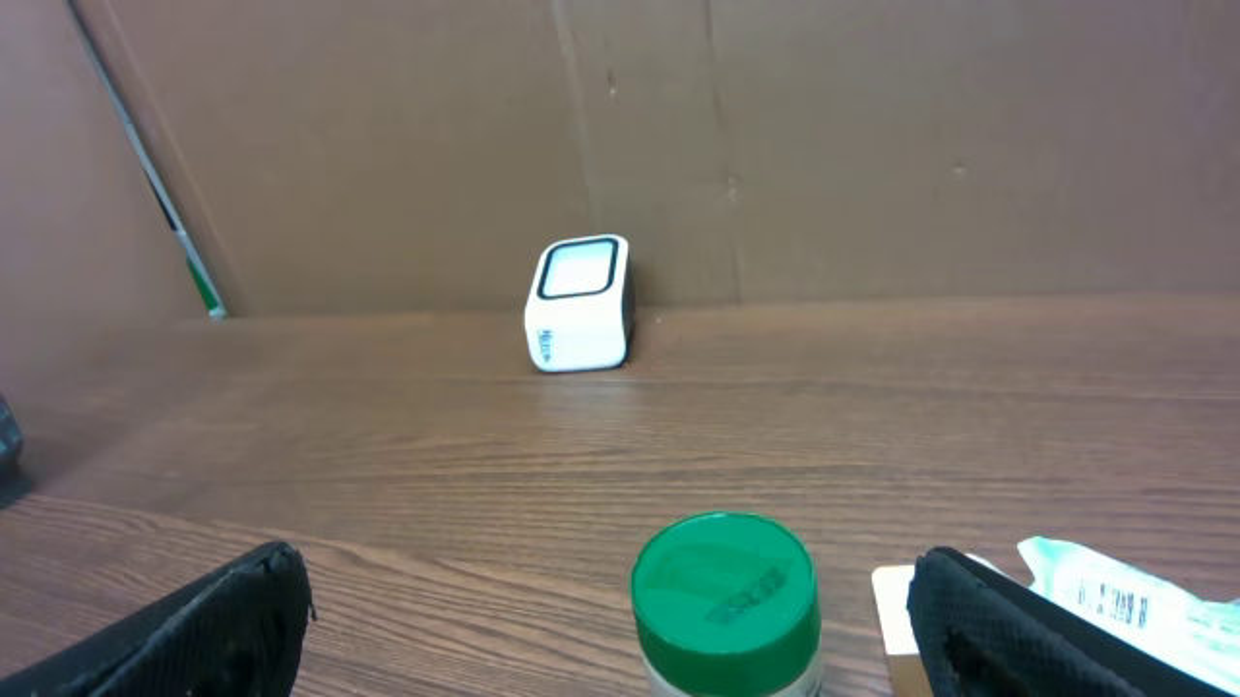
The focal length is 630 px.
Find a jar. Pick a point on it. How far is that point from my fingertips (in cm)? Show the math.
Where the fingertips would meet: pixel (613, 576), depth ≈ 9.5 cm
Jar: pixel (721, 589), depth ≈ 21.7 cm
Forward = object depth - fingertip depth = 21.7 - 9.5 = 12.2 cm
Right of the fingertips ≈ 3.7 cm
Down from the fingertips ≈ 5.0 cm
Distance = sqrt(forward^2 + right^2 + down^2) = sqrt(12.2^2 + 3.7^2 + 5.0^2) = 13.7 cm
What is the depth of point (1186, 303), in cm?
47.8
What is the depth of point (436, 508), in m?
0.425
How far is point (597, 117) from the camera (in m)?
0.608
